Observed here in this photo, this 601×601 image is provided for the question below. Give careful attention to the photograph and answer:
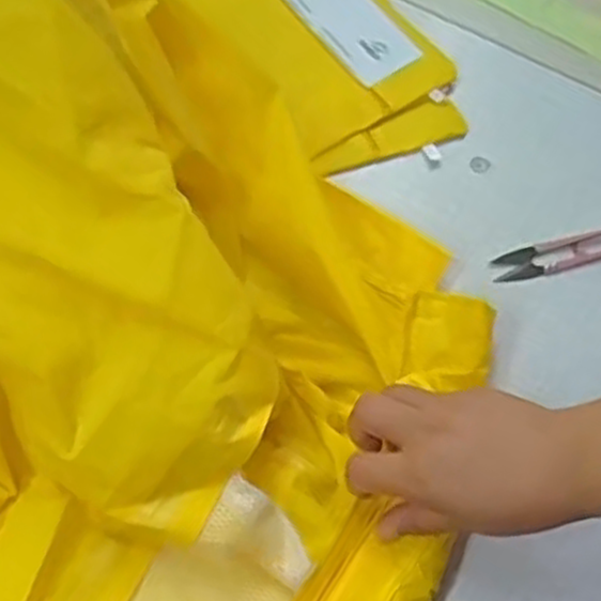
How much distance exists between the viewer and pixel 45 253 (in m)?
0.447

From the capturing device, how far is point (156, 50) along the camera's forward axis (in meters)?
0.533

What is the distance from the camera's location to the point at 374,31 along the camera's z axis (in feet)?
2.273

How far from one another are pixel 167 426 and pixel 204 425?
0.020 meters

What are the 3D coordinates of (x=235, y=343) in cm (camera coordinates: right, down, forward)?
(-3.6, 2.4, 46.0)

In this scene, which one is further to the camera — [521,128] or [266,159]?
[521,128]

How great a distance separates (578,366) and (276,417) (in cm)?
22.0

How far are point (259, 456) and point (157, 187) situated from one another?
17.3 centimetres

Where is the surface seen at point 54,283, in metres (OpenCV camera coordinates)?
(-0.133, -0.009, 0.445)

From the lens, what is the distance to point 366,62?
0.688 m

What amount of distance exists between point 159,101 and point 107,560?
0.286 metres

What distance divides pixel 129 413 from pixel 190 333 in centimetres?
5.4

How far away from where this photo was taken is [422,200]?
630mm

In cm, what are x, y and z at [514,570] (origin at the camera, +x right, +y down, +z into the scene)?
(12.9, 16.3, 50.4)

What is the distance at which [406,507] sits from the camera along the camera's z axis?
46.1 centimetres

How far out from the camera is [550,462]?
429 millimetres

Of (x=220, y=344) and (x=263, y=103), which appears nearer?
(x=220, y=344)

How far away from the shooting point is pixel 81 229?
0.453 m

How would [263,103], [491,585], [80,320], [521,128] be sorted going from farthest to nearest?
[521,128]
[263,103]
[491,585]
[80,320]

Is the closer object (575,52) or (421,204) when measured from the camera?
(421,204)

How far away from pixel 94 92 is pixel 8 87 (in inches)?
1.89

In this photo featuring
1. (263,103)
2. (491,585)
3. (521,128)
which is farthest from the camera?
(521,128)

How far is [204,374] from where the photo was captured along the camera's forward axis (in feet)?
1.480
